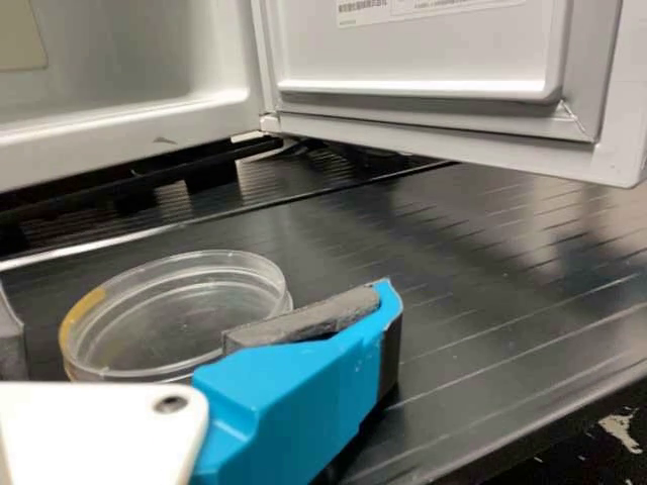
Query: From this vantage point, how far off is the dish near x=173, y=308? Report lengths in centimeters.
Result: around 22.4 centimeters
Query: does the camera sit more than 20 centimeters from the point at x=365, y=57
(yes/no)
Result: yes
Query: How far apart, point to point, are the point at x=458, y=32 and the dish near x=173, y=308? Report lengths in centimeters.
Result: around 21.8 centimeters
Query: Can you estimate how far the point at x=587, y=237 is from the point at x=309, y=113? Report lengths in centimeters.
Result: around 24.9 centimeters
